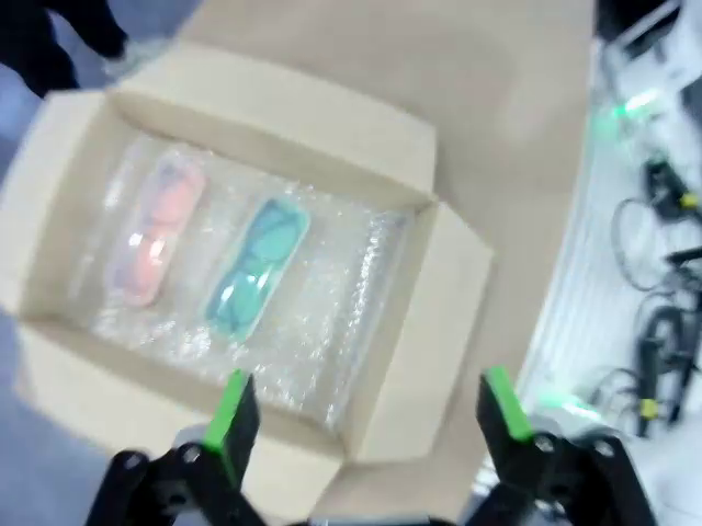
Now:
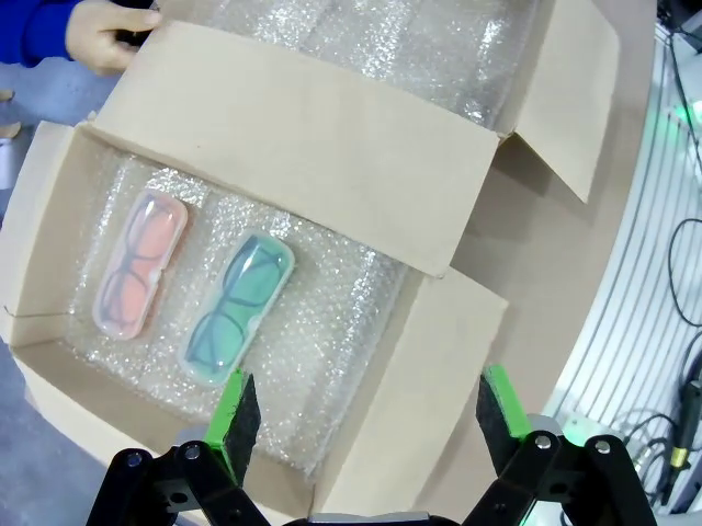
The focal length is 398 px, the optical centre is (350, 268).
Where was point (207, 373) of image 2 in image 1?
[228, 330]
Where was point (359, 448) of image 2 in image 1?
[396, 369]
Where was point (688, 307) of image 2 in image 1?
[634, 274]
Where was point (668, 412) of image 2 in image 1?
[629, 366]
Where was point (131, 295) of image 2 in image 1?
[145, 260]
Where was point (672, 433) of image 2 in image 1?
[637, 385]
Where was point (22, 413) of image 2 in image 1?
out of view
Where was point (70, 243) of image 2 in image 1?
[84, 209]
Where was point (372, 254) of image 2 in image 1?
[376, 216]
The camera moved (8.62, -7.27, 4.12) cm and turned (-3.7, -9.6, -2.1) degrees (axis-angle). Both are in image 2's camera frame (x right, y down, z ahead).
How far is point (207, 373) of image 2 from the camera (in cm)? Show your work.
Match in image 1: (228, 330)
Lens distortion: too large to triangulate
Depth by eye ≈ 37.3 cm
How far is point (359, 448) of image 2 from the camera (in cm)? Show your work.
Match in image 1: (396, 369)
Lens distortion: too large to triangulate
Depth by eye ≈ 29.0 cm
